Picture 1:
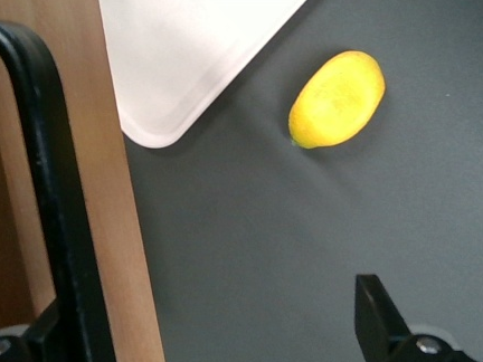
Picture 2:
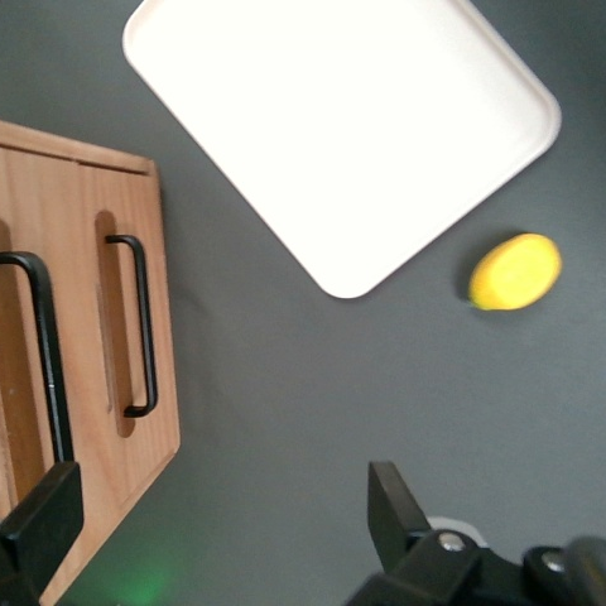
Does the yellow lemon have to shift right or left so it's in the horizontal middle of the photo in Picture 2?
left
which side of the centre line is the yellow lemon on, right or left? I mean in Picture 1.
right
